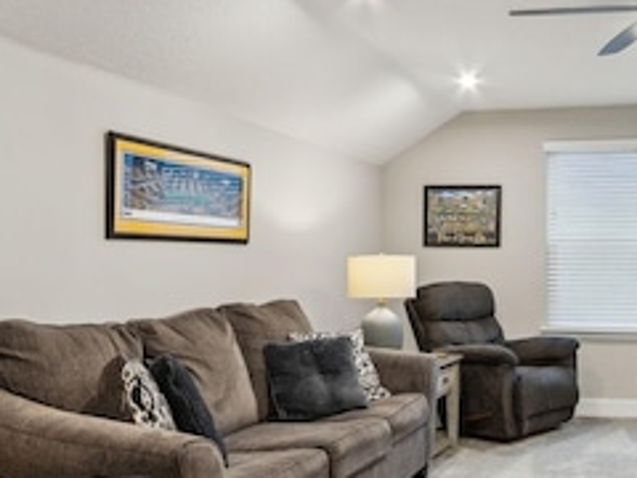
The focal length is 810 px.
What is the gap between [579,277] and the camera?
633cm

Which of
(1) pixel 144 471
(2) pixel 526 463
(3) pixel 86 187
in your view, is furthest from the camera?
(2) pixel 526 463

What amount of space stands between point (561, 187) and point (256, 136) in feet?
8.54

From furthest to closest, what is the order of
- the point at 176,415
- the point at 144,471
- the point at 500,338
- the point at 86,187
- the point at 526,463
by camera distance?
the point at 500,338 → the point at 526,463 → the point at 86,187 → the point at 176,415 → the point at 144,471

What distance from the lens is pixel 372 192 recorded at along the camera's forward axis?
6883 mm

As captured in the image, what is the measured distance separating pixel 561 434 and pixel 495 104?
2.62 metres

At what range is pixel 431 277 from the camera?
22.6 ft

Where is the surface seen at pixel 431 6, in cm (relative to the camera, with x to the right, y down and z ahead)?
(59, -117, 418)

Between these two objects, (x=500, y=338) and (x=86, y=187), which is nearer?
(x=86, y=187)

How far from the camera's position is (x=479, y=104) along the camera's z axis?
21.1 feet

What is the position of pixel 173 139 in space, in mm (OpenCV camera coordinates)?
(-681, -497, 4524)

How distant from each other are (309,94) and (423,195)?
2.01 metres

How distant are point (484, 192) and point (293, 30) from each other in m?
2.77

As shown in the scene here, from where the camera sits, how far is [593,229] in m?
6.30

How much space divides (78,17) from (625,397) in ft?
15.2

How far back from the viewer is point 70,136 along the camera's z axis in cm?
390

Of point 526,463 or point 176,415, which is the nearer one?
point 176,415

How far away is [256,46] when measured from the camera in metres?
4.40

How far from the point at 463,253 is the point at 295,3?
314 centimetres

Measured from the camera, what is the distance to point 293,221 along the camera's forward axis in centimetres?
561

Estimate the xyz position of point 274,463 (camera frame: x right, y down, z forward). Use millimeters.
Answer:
(-141, 836, 3117)

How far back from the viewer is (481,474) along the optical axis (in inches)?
182

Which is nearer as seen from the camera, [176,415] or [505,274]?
[176,415]
